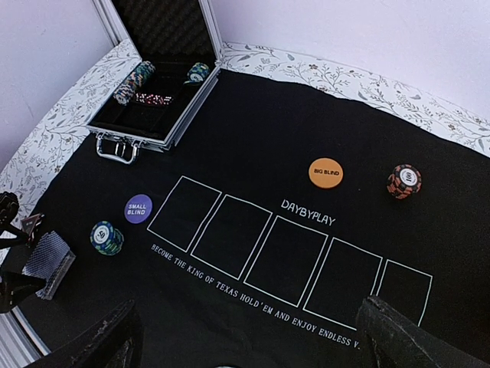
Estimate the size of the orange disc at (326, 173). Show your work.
Actual span ≈ 4.8 cm
Endpoints: (308, 173), (342, 173)
Apparent span = 342 − 308 = 34 px
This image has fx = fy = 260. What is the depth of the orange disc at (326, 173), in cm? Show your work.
Depth = focal length × actual span / apparent span = 260 × 4.8 / 34 = 36.7 cm
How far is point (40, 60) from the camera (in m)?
0.513
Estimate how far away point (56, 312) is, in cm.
28.6
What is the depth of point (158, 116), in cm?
43.7
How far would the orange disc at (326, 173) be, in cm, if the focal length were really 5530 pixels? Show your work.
Depth = focal length × actual span / apparent span = 5530 × 4.8 / 34 = 780.7 cm
